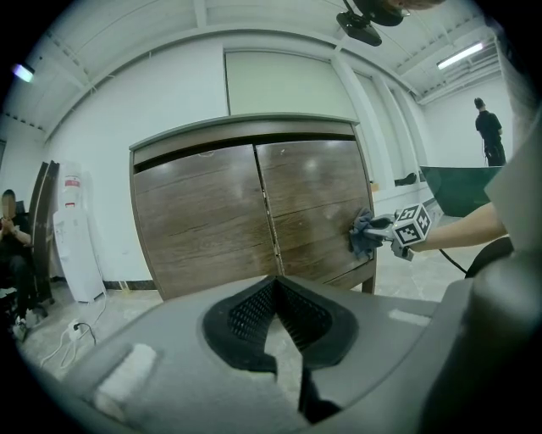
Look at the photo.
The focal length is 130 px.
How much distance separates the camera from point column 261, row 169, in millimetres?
323 mm from the camera.
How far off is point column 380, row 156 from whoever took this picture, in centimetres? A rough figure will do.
Looks like 112 cm.
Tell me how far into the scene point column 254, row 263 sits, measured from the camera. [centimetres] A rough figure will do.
Its depth is about 33 cm.
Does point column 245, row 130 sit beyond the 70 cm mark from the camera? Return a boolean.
False
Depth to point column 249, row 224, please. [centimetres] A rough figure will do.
32 cm, roughly.
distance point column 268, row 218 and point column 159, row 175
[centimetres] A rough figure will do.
About 32 cm apart.
